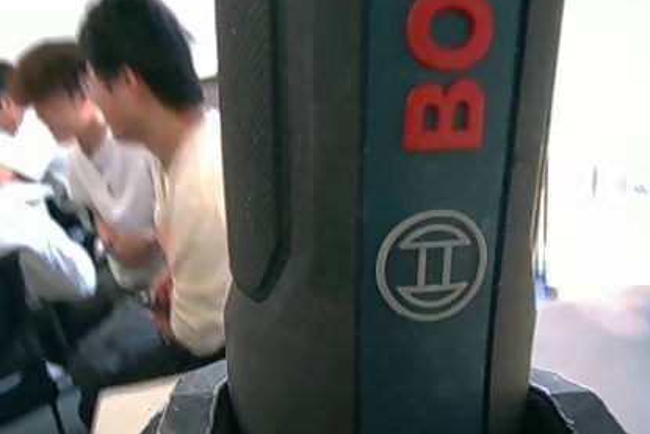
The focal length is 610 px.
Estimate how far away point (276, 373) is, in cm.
6.6
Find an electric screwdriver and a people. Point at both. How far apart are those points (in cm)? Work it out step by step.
Electric screwdriver: pixel (386, 63), depth ≈ 5.5 cm
People: pixel (149, 63), depth ≈ 98.9 cm
Offset in the image plane ≈ 47.6 cm
Depth offset = 98.9 - 5.5 = 93.4 cm
Distance = √(offset in the image plane² + depth offset²) = √(47.6² + 93.4²) = 104.8 cm
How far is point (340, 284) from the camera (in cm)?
6.0
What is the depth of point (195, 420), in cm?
7.1
